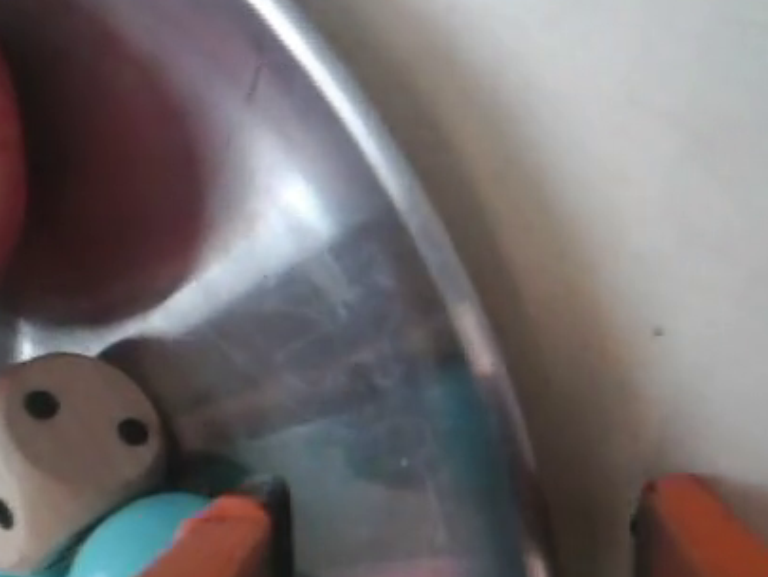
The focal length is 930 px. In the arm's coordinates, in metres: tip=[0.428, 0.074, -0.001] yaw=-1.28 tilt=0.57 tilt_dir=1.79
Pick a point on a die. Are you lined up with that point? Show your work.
Die: at (55, 441)
Spot straight below the gripper: (500, 518)
Error right in the picture ≈ -0.066 m
Error up in the picture ≈ 0.001 m
Picture right, in the arm's axes = (cos(yaw), sin(yaw)) = (cos(-1.28), sin(-1.28)) = (0.287, -0.958)
Picture up, in the arm's axes = (-sin(yaw), cos(yaw)) = (0.958, 0.287)
Move = error right · picture right + error up · picture up = -0.066 · (0.287, -0.958) + 0.001 · (0.958, 0.287) = (-0.018, 0.064) m
Goal = tip + move = (0.428, 0.074) + (-0.018, 0.064) = (0.410, 0.138) m
Length of the move = √((-0.018)² + 0.064²) = 0.066 m
Lined up (within 0.02 m)? 0.066 ≥ 0.02, so no
